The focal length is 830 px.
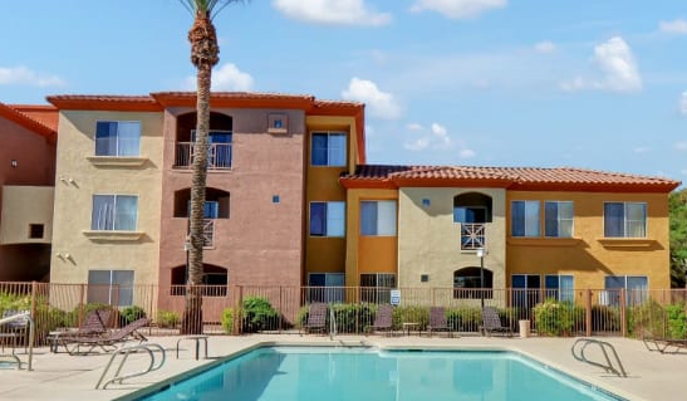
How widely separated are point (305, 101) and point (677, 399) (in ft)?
71.9

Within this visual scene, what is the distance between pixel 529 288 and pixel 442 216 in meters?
4.22

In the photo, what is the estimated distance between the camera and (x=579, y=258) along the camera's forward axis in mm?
31437

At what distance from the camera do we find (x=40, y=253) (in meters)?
36.0

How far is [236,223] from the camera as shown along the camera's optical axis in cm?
3109

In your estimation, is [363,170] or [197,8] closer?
[197,8]

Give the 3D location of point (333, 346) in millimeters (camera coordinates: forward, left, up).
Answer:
(22472, 238, -3908)

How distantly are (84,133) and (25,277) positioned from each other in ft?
24.2

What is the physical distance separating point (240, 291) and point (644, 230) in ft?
51.8

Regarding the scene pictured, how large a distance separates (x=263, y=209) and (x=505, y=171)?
1007 centimetres

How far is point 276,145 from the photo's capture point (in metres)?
31.4

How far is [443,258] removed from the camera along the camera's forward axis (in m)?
30.5

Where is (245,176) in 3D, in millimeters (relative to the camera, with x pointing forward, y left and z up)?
(31269, 3612, 902)

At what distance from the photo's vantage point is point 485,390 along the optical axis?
14888 millimetres

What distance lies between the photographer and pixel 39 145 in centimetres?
3679

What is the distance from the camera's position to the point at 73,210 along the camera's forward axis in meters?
31.7

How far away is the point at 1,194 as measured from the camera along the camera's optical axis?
33.3 m

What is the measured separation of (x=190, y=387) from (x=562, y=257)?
801 inches

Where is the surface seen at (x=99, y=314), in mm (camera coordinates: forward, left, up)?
(19437, 5522, -2597)
